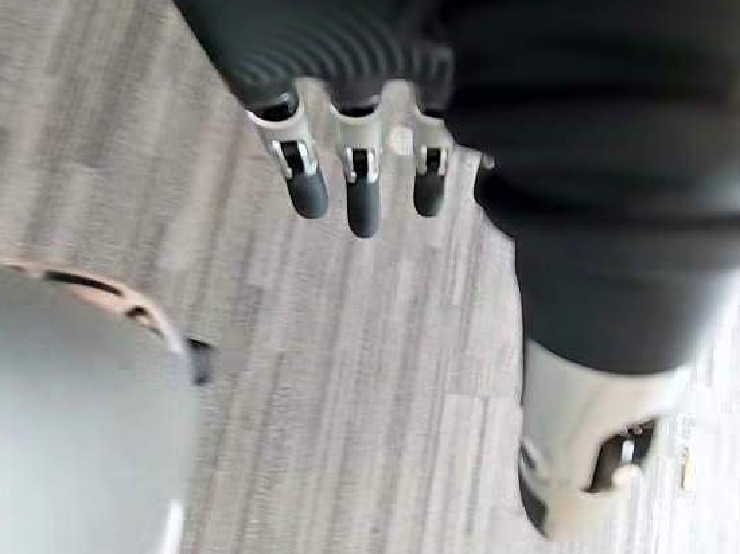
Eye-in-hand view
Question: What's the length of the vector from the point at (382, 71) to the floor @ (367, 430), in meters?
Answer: Approximately 0.680 m

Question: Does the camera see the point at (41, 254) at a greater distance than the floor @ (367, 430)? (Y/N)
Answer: N

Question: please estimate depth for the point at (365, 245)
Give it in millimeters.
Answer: Approximately 712 mm

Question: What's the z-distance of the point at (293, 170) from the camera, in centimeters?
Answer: Approximately 16.5 cm

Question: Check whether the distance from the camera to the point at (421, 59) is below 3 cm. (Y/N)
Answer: N

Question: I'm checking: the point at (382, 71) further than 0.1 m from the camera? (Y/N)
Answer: N

